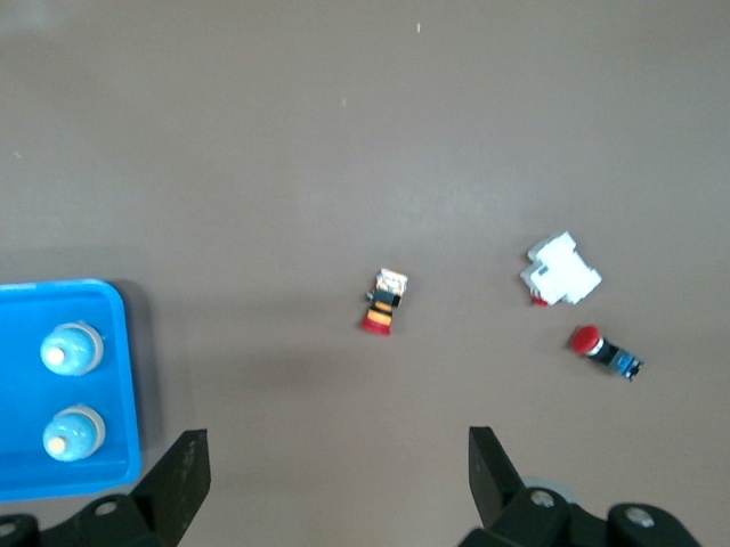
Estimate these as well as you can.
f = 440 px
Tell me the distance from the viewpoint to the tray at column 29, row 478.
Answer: ~557 mm
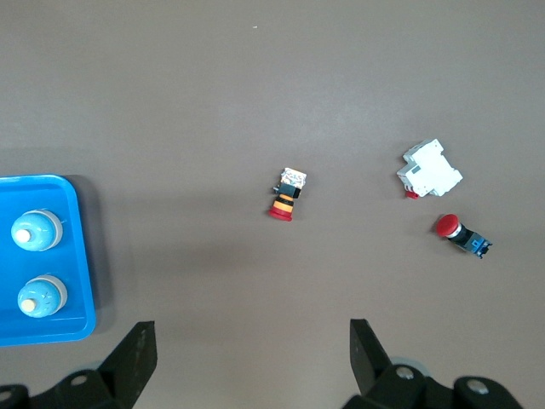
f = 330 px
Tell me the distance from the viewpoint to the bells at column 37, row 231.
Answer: ~479 mm
